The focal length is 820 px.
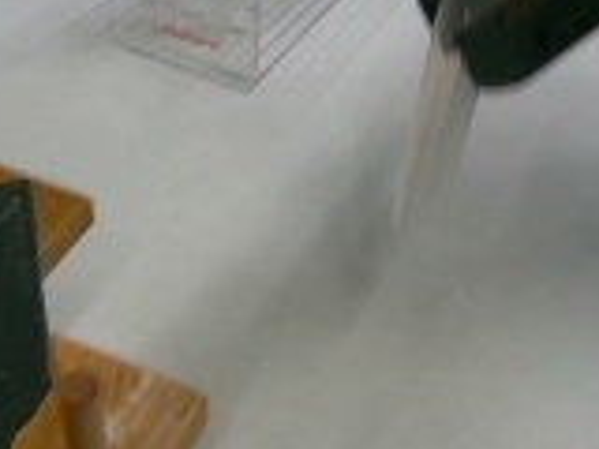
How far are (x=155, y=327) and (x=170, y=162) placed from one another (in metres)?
0.090

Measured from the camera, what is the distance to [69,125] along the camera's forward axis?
0.369m

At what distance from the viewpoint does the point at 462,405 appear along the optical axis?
27.7cm

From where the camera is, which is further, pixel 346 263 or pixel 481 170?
pixel 481 170

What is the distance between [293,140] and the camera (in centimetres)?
37.2

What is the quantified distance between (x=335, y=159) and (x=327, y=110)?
36mm

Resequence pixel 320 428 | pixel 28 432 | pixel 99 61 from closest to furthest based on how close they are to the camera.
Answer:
pixel 28 432, pixel 320 428, pixel 99 61

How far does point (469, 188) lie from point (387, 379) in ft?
0.362

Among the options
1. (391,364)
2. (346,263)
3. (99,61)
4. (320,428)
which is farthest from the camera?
(99,61)

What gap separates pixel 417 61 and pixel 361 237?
5.43 inches

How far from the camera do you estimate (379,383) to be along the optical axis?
0.282 metres

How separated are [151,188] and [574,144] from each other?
0.200 metres

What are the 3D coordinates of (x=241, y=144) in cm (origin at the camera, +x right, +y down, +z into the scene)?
(-2.6, -3.6, 36.8)

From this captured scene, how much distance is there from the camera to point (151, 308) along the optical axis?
298 millimetres

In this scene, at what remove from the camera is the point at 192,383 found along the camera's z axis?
0.277 meters

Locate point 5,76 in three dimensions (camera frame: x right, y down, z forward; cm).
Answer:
(-13.9, -7.0, 39.0)

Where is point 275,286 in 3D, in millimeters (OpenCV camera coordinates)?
(-9, 23, 310)

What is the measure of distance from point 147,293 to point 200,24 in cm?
14.8

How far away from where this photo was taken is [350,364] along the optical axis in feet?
0.941

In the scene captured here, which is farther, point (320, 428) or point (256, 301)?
point (256, 301)

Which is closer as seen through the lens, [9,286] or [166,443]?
[9,286]

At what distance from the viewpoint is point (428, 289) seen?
0.314 meters

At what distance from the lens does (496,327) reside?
0.303 meters
